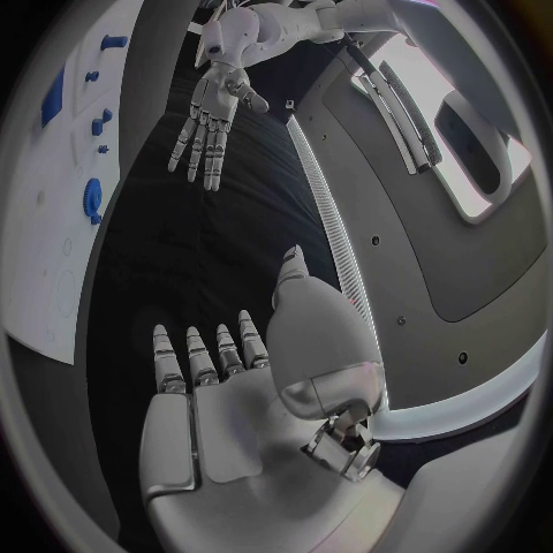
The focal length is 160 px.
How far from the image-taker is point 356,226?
1369mm

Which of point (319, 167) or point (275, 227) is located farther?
point (319, 167)

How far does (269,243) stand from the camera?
1.024m

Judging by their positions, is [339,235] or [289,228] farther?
[339,235]

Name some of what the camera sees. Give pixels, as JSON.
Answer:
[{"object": "board", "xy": [51, 230]}]

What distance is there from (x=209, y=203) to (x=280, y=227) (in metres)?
0.544

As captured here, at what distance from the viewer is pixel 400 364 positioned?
96.1 centimetres

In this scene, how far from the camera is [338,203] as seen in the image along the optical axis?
1.542 meters

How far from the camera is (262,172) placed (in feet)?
4.069

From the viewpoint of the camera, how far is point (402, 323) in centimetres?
98.9

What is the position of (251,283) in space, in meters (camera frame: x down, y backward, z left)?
(0.032, -0.822, 0.117)

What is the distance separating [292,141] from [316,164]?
1.905ft

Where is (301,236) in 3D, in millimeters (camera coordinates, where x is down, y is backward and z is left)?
(-273, -1287, -237)

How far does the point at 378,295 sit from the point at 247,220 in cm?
119.7

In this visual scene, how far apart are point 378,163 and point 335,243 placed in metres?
0.809

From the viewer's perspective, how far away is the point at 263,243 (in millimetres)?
992

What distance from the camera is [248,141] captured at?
128.3 centimetres

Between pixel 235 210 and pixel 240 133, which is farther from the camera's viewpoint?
pixel 240 133
